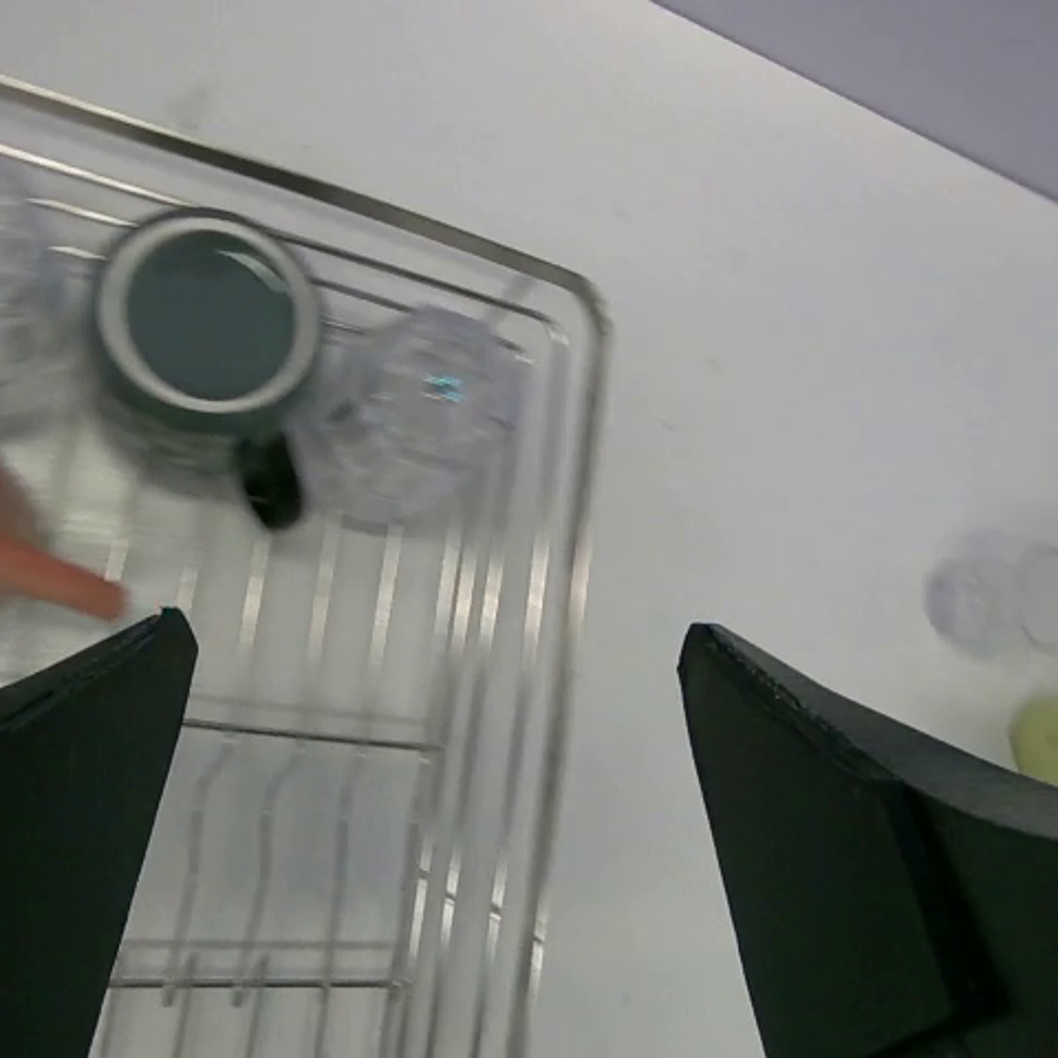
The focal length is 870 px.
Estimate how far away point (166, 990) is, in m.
0.378
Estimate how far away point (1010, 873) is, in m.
0.060
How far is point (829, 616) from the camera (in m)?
0.546
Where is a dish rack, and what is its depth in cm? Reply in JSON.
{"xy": [342, 893], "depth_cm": 41.4}
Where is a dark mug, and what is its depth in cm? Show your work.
Location: (203, 307)
Edges: (98, 353), (311, 376)
Size in the image = sqrt((311 - 98)^2 + (376 - 353)^2) = 214 px
Actual size: about 7.1 cm
Distance = focal length * actual size / size in the image = 870 * 7.1 / 214 = 28.9 cm
